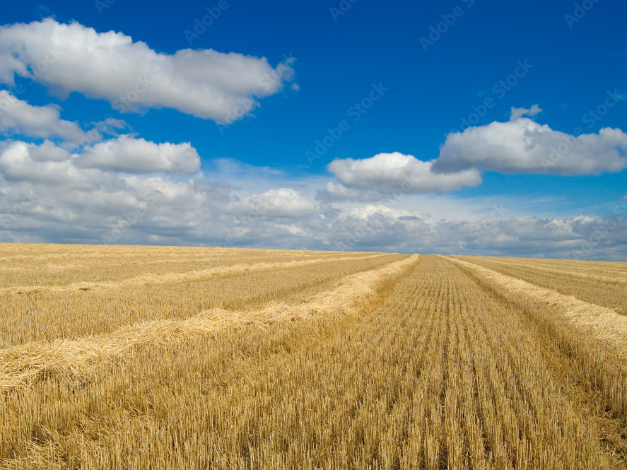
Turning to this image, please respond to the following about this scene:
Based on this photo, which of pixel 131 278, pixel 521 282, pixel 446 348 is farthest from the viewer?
pixel 521 282

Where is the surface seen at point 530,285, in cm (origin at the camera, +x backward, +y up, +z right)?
(-2012, -283, 1204)

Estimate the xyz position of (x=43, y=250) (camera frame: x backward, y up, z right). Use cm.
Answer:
(-3588, -170, -2867)

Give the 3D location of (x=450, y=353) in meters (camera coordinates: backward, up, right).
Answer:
(-7.21, -2.39, 2.75)

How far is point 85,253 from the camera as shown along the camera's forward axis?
34.0 meters

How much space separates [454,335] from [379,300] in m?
5.31

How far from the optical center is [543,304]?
1344cm

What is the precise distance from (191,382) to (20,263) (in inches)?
973

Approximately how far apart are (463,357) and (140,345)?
20.9 feet

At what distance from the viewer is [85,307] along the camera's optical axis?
386 inches

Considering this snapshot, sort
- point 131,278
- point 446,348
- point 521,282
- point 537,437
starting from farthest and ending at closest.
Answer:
point 521,282, point 131,278, point 446,348, point 537,437

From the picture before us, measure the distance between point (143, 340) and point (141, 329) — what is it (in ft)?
2.16

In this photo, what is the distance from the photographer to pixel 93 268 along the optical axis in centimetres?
2175

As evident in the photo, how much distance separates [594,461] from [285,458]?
119 inches

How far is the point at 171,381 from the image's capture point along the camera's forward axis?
5263mm

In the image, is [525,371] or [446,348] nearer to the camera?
[525,371]

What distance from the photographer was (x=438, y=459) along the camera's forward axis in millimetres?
3585

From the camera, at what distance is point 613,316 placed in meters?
10.6

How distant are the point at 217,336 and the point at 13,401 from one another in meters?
3.85

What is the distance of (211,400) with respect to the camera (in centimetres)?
449

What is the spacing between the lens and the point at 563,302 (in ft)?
44.6

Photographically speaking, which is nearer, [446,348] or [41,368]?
[41,368]

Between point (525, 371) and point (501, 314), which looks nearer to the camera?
point (525, 371)
